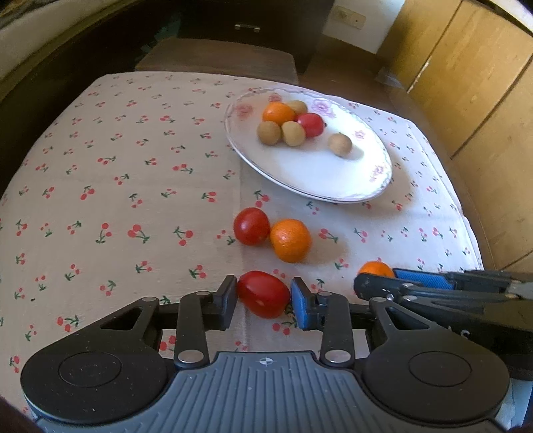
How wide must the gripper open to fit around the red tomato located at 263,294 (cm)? 3.3cm
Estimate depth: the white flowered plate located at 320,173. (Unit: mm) 250mm
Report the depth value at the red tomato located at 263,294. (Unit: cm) 14.3cm
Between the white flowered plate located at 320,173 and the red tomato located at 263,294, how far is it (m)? 0.154m
